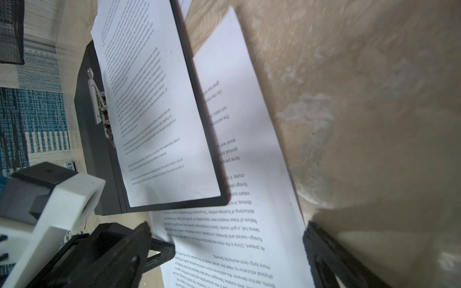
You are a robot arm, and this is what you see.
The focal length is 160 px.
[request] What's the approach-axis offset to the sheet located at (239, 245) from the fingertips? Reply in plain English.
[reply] 1.8 centimeters or so.
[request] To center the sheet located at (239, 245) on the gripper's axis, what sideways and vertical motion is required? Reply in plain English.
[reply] About 1.0 centimeters to the right and 3.8 centimeters down.
